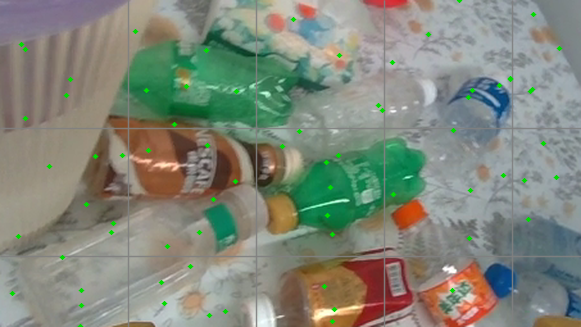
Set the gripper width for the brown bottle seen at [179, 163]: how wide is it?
It's about 5.2 centimeters across.
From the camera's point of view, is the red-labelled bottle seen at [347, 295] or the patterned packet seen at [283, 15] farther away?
The patterned packet, by depth.
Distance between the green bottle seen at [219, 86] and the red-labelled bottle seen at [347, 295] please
Roughly 18.7 centimeters in a straight line.
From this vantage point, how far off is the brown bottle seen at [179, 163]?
It's about 35.1 centimeters away.
